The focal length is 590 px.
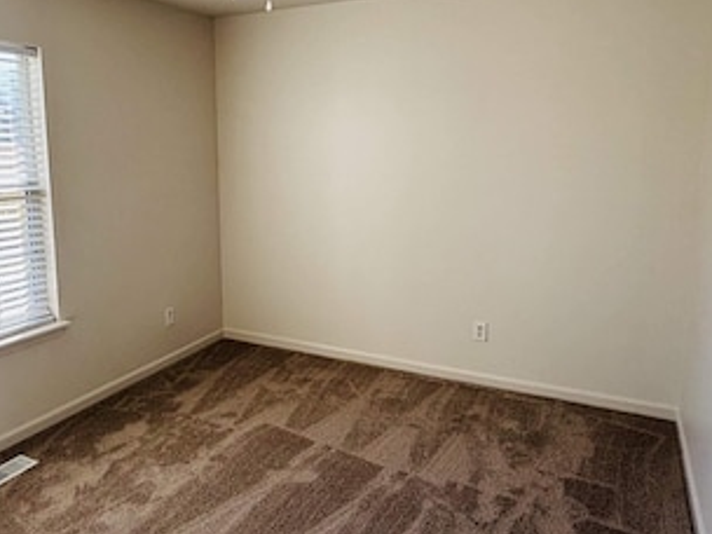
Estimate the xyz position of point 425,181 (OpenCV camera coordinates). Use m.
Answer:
(0.39, -0.54, 3.80)

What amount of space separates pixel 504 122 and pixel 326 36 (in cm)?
127

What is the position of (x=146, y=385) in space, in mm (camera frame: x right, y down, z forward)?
(-1373, 754, 3672)

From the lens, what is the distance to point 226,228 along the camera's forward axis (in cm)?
443

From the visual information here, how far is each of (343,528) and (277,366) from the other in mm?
1763

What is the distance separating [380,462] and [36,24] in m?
2.76

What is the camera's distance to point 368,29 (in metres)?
3.73

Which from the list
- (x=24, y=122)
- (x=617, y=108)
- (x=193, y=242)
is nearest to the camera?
(x=24, y=122)

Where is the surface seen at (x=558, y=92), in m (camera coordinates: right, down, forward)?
(1.07, -0.97, 3.43)

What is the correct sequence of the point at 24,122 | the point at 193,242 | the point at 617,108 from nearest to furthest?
the point at 24,122 < the point at 617,108 < the point at 193,242

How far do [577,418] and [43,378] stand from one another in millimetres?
2914

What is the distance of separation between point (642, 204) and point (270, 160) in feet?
7.54

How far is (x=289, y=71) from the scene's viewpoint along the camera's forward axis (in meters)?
3.98

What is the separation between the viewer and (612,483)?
2.85 m

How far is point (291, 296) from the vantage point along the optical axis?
14.2 feet

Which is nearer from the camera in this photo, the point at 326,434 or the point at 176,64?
the point at 326,434

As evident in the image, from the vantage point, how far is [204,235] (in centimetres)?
426

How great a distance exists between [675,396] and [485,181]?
1528 mm

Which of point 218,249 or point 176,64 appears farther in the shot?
point 218,249

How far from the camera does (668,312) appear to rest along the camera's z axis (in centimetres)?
344

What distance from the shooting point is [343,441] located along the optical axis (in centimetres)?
311

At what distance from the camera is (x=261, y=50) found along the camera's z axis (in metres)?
4.03
